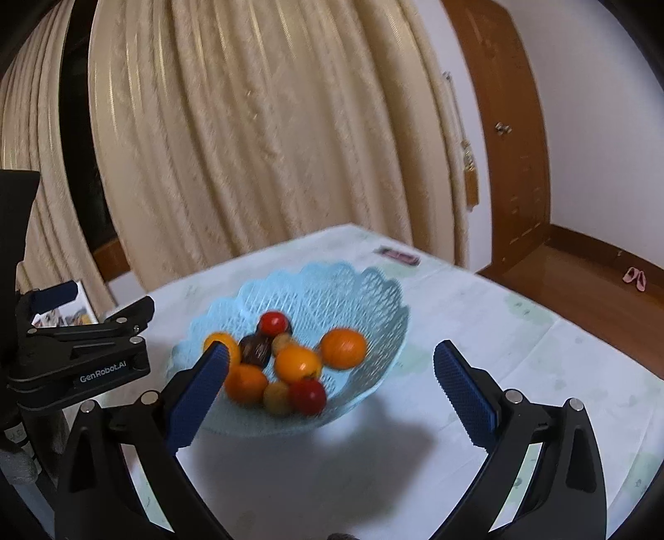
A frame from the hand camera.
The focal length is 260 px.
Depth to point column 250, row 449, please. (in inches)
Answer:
6.1 inches
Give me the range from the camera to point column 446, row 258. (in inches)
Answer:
37.0 inches
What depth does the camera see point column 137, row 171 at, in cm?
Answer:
55.1 centimetres
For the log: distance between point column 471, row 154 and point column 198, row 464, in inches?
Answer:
54.1 inches
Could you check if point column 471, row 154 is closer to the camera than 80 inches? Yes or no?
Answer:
yes
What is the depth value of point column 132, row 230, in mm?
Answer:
575 millimetres
